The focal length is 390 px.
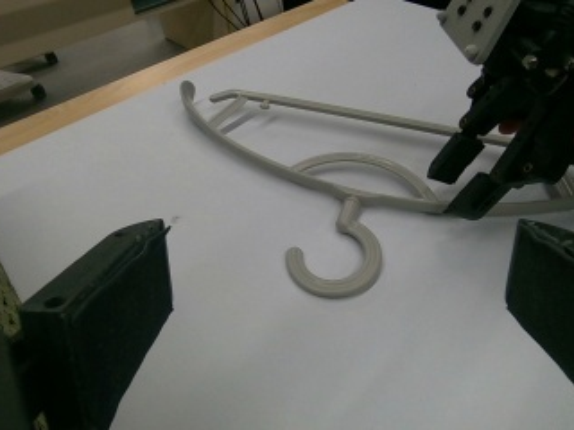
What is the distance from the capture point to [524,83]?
8.89 inches

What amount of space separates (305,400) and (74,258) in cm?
19.2

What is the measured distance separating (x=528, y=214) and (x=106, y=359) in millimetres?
298

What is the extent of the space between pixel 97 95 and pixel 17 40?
38.17 inches

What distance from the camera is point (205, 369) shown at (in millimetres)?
220

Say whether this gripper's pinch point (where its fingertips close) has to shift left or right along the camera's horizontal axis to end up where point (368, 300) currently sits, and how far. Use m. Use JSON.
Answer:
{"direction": "right", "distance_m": 0.039}

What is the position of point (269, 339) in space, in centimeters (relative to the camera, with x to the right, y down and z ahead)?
(-1.0, 7.4, 23.0)

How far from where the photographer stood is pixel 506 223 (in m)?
0.277

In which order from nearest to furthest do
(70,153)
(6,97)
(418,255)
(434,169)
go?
(418,255) → (434,169) → (70,153) → (6,97)

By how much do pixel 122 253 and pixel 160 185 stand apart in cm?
26.4

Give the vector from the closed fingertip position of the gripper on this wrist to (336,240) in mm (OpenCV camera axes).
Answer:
(22, 11, 164)

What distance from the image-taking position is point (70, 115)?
1.472 feet

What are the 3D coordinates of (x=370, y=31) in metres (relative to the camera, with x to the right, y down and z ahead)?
(0.114, -0.250, 0.524)

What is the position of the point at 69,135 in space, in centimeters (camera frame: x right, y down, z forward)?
(-21.6, -7.9, 39.1)

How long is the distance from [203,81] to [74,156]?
6.54 inches

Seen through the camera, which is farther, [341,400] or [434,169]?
[434,169]

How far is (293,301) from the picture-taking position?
24.6 centimetres

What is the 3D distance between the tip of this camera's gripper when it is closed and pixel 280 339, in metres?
0.135

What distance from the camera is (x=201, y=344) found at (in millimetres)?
231

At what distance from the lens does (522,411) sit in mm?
193

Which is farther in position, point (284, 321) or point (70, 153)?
point (70, 153)

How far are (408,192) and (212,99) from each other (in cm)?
21.6

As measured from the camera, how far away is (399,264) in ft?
0.854

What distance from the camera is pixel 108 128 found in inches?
15.58

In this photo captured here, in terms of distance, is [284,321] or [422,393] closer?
[422,393]

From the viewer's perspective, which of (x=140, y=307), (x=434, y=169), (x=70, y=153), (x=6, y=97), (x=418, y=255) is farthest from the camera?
(x=6, y=97)

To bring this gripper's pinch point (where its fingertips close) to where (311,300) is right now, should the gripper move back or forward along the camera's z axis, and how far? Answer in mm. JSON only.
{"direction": "forward", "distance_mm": 133}
